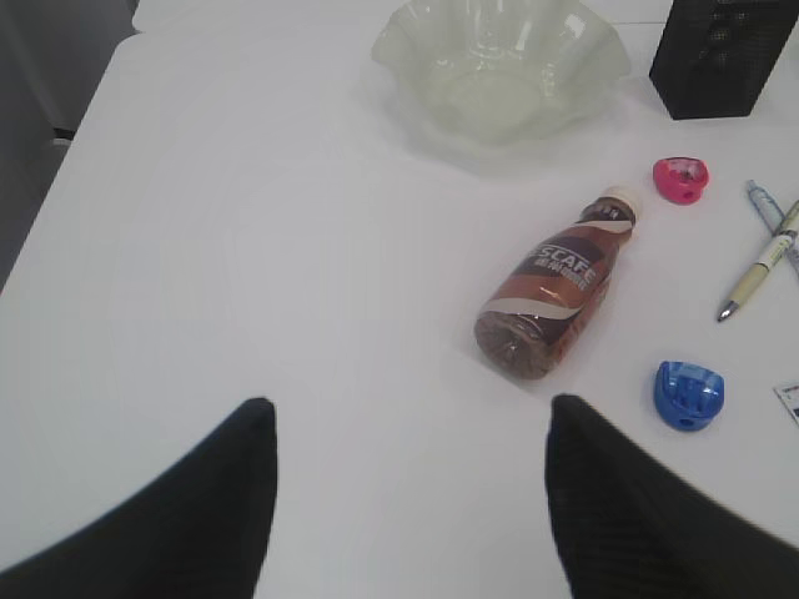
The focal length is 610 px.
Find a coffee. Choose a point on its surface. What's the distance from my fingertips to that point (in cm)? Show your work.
Where the fingertips would meet: at (411, 440), depth ≈ 12.0 cm
Coffee: at (556, 298), depth ≈ 36.7 cm
Forward = object depth - fingertip depth = 36.7 - 12.0 = 24.7 cm
Right of the fingertips ≈ 9.1 cm
Down from the fingertips ≈ -2.0 cm
Total distance = sqrt(forward^2 + right^2 + down^2) = sqrt(24.7^2 + 9.1^2 + (-2.0)^2) = 26.4 cm
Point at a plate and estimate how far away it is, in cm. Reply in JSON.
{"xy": [499, 75], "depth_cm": 60.3}
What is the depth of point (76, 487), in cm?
36.0
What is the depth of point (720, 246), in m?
0.47
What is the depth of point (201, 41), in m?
0.65
